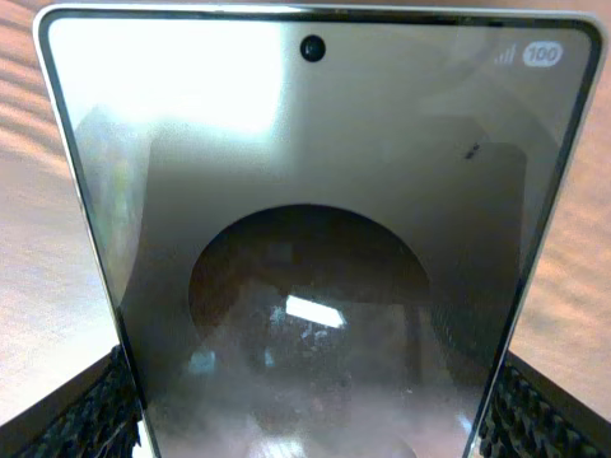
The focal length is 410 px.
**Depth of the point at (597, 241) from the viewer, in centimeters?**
20.6 centimeters

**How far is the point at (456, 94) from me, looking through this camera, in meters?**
0.062 meters

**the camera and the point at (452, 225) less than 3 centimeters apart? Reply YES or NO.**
NO

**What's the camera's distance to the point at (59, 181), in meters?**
0.193 meters

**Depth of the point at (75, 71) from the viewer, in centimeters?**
6.5 centimeters

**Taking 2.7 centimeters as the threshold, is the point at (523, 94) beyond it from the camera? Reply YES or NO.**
YES

